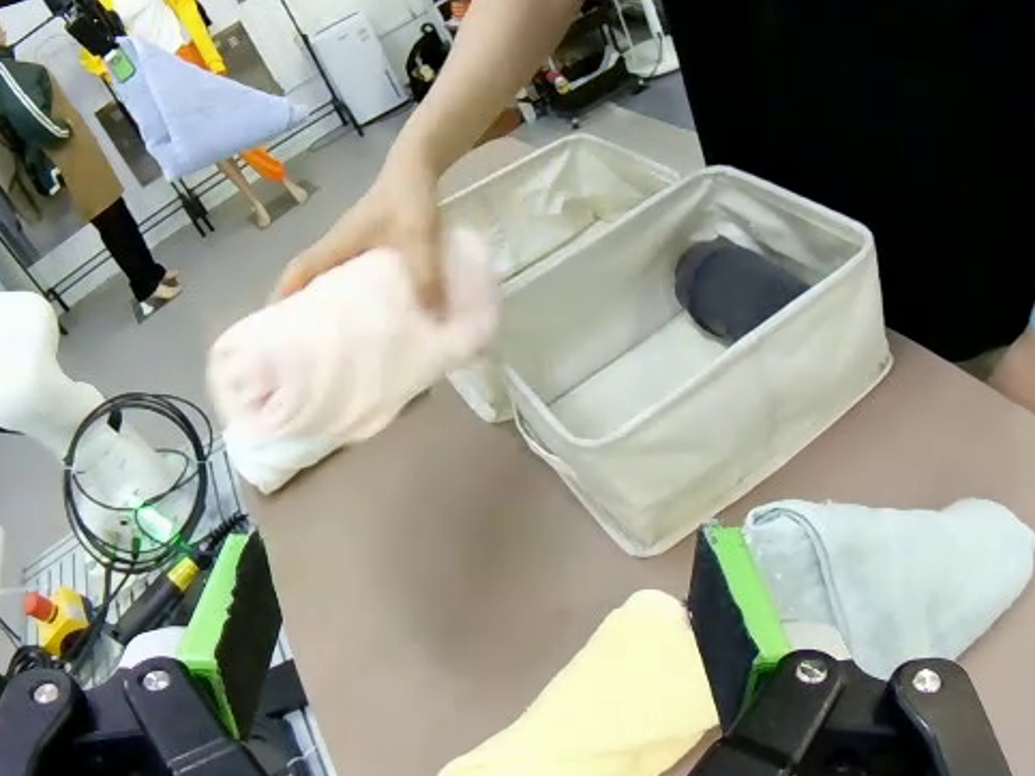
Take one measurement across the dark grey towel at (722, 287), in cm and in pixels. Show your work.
Physical size ≈ 9.6 cm
Edge pixels: (688, 313), (771, 251)
Size in the image = √((771 − 688)² + (313 − 251)²) = 104 px
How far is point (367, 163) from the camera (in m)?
3.945
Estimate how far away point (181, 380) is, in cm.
299.3
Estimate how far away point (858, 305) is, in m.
0.539
